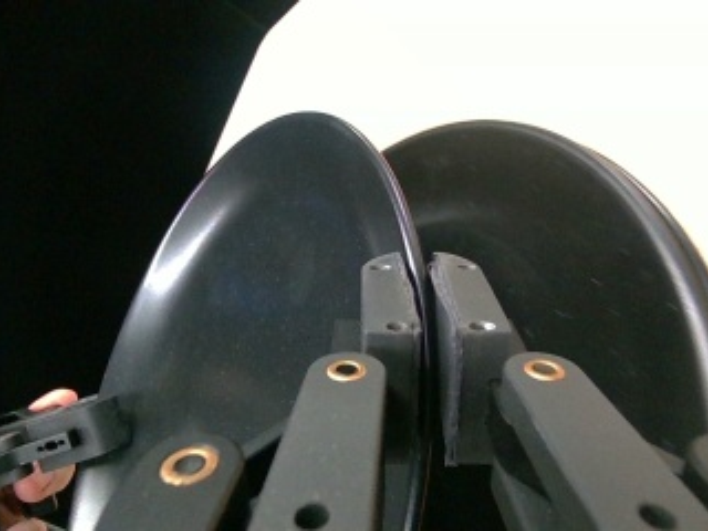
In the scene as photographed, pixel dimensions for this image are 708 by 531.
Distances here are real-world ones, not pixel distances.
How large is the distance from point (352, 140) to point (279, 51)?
46.3 cm

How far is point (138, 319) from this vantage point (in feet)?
0.863

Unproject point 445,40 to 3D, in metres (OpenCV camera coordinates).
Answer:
(0.053, -0.130, 0.274)

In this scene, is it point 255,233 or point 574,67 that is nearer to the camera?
point 574,67

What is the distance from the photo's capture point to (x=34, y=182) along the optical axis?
69.6 centimetres

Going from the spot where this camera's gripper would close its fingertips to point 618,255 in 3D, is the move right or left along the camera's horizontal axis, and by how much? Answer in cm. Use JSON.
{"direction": "right", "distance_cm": 4.8}

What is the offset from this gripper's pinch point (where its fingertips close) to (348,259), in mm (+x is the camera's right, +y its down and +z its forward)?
(-16, -8, 58)

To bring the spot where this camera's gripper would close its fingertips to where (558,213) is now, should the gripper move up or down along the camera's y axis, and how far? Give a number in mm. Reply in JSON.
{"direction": "up", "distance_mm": 21}

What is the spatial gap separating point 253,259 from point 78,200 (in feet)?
2.056

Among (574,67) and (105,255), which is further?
(105,255)

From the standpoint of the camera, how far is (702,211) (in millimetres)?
127

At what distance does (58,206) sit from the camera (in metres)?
0.716

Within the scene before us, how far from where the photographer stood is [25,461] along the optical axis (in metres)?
0.213

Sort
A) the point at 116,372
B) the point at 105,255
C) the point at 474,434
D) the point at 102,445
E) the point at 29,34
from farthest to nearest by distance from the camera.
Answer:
the point at 105,255
the point at 29,34
the point at 116,372
the point at 102,445
the point at 474,434

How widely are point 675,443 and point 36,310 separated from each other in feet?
2.776

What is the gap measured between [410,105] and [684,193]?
0.563ft

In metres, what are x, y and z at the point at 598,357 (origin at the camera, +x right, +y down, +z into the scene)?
(0.060, 0.023, 0.115)

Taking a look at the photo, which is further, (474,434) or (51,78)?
(51,78)

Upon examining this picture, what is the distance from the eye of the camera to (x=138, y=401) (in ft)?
0.792

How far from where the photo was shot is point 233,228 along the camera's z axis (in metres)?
0.237

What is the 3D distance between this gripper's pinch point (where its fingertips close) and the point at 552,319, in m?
0.045

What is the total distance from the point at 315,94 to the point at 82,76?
458mm

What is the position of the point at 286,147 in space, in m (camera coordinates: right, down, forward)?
(-0.028, -0.049, 0.202)

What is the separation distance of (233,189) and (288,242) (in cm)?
5.5

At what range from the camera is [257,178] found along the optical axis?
22.3 centimetres

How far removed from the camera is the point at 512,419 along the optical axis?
0.067m

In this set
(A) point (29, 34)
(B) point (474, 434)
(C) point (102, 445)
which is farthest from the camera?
(A) point (29, 34)
